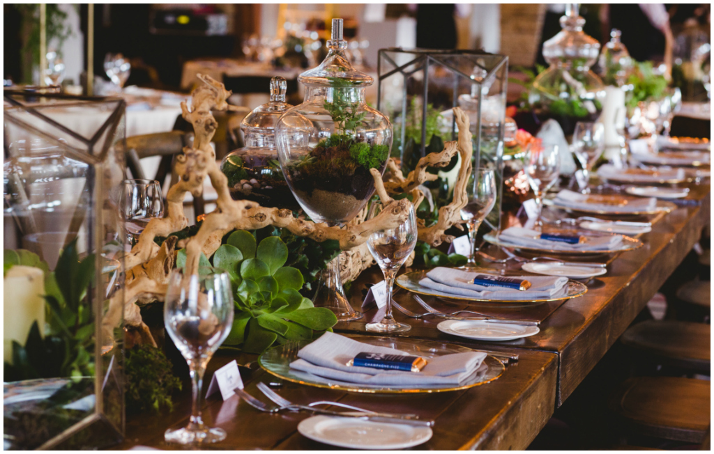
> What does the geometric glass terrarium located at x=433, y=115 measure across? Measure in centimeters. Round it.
~27 cm
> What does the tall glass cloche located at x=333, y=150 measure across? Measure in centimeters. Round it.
~17 cm
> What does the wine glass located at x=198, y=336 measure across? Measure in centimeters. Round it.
~7 cm
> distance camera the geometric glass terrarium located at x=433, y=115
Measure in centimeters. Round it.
~257 cm
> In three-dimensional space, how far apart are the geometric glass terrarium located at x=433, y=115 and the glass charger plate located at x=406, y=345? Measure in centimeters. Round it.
~99 cm
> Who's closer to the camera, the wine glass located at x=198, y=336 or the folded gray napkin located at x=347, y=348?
The wine glass
